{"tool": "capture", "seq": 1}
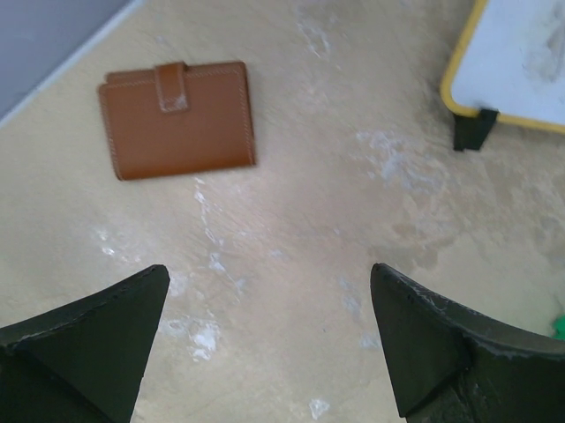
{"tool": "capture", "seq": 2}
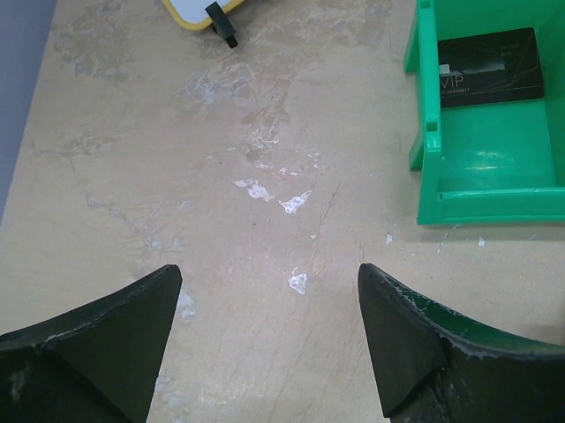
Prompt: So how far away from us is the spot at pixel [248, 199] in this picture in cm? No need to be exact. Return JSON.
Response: {"value_cm": 32}

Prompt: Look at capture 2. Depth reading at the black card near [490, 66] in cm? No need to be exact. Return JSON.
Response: {"value_cm": 29}

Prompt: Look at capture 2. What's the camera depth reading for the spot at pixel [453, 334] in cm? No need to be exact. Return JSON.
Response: {"value_cm": 7}

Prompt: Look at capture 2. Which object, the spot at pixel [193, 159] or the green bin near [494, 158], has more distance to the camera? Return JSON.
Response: {"value": "spot at pixel [193, 159]"}

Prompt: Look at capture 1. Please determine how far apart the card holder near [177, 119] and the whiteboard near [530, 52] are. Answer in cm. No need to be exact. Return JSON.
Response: {"value_cm": 24}

